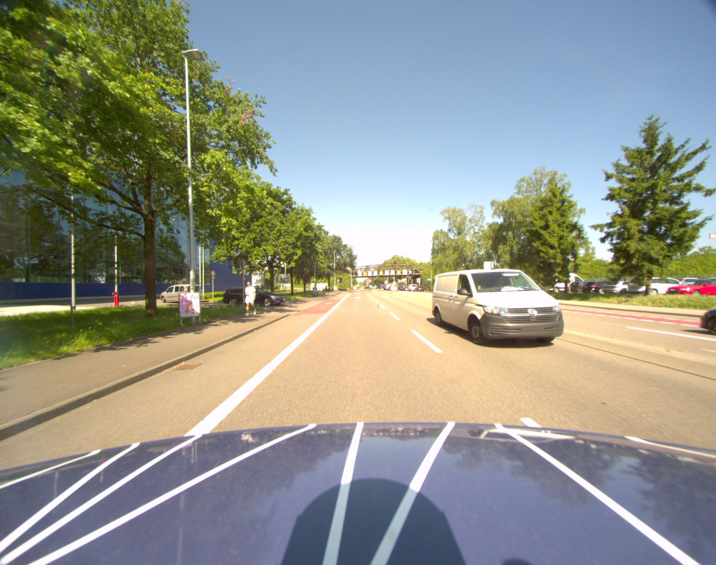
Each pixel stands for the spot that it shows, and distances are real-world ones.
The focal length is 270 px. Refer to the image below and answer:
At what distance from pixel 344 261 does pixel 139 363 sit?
63178 mm

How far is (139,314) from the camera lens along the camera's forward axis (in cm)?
1583

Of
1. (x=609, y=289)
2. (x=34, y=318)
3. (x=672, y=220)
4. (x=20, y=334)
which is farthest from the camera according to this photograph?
(x=609, y=289)

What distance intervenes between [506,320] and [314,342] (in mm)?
5425

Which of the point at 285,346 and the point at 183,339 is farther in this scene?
the point at 183,339

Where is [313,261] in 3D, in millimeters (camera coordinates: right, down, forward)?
(-5658, -2621, 34065)

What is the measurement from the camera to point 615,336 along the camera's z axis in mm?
8033

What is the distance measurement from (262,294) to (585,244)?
1428 inches

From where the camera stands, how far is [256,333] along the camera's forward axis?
401 inches

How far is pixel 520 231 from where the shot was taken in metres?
32.2

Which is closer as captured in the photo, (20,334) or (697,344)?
(697,344)

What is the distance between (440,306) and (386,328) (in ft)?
7.82

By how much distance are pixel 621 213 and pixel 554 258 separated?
7.51 meters

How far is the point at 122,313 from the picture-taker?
15906mm

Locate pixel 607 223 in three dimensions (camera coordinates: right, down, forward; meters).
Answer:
(19.20, -4.48, 20.62)

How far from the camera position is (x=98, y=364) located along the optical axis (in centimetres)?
574

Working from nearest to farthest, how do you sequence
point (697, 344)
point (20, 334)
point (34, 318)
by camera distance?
point (697, 344), point (20, 334), point (34, 318)

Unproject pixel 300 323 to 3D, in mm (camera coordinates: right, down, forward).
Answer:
(-2689, 1918, 12569)

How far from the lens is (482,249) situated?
164ft

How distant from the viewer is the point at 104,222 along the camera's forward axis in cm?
1212

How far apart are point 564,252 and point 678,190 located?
349 inches

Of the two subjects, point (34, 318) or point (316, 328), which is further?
point (34, 318)

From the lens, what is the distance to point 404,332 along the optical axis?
30.5 ft
